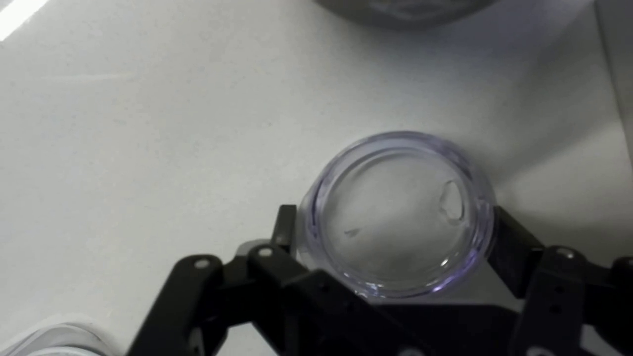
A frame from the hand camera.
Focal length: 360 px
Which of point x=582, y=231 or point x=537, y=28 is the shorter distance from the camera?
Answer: Point x=537, y=28
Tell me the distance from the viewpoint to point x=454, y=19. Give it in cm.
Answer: 13.7 cm
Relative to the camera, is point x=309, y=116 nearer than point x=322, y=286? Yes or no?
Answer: No
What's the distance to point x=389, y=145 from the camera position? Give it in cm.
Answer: 14.9 cm
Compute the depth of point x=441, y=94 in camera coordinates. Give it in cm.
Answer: 14.5 cm
